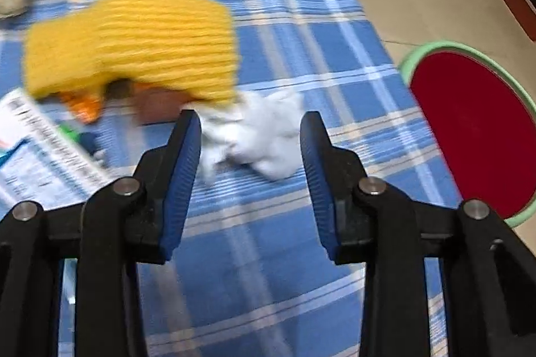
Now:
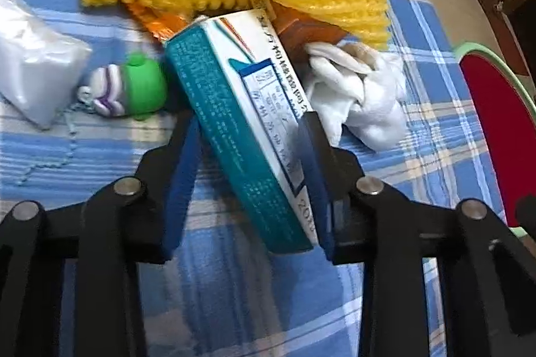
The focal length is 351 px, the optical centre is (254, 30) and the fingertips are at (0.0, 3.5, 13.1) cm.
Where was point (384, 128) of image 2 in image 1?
[271, 162]
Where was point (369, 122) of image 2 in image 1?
[254, 159]
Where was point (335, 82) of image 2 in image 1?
[207, 132]
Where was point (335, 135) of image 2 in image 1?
[212, 173]
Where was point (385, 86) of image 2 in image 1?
[258, 128]
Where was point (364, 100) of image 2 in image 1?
[239, 143]
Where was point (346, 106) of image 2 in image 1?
[223, 149]
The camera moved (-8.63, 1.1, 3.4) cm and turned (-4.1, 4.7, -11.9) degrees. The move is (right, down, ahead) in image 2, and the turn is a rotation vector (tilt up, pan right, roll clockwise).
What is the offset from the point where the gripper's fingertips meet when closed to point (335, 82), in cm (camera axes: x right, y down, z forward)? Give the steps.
Same point in image 1: (207, 132)
Lens distortion: small
Without the rotation = (207, 132) rotated by (4.1, -4.7, 11.9) degrees = (161, 92)
Disparity in x = 161 - 335 = -174 px
Pixels from centre = 161 - 254 = -93 px
Depth = (focal length · move right - pixels from centre · move ahead) / disparity = (351 · (-8.63) - (-93) · 3.4) / (-174) = (-3029.13 - (-316.2)) / (-174) = -2712.93 / (-174) = 15.6 cm
Right of the camera = (x - centre x) · depth / focal length = (335 - 254) · 15.6 / 351 = 3.6 cm
Down from the camera = (y - centre y) · depth / focal length = (82 - 30) · 15.6 / 351 = 2.3 cm
From the fingertips = (right, down, depth) - fingertips = (3.6, 2.3, 15.6) - (0.0, 3.5, 13.1) = (3.6, -1.2, 2.5) cm
Is that point where the fingertips would close? no
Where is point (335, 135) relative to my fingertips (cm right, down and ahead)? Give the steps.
Same point in image 1: (212, 173)
Lens distortion: small
Without the rotation = (212, 173) rotated by (4.1, -4.7, 11.9) degrees = (158, 132)
Disparity in x = 158 - 335 = -177 px
Pixels from centre = 158 - 254 = -96 px
Depth = (focal length · move right - pixels from centre · move ahead) / disparity = (351 · (-8.63) - (-96) · 3.4) / (-177) = (-3029.13 - (-326.4)) / (-177) = -2702.73 / (-177) = 15.3 cm
Right of the camera ≈ 3.7 cm
Down from the camera ≈ 4.8 cm
From the fingertips = (right, down, depth) - fingertips = (3.7, 4.8, 15.3) - (0.0, 3.5, 13.1) = (3.7, 1.3, 2.2) cm
Is that point where the fingertips would close? no
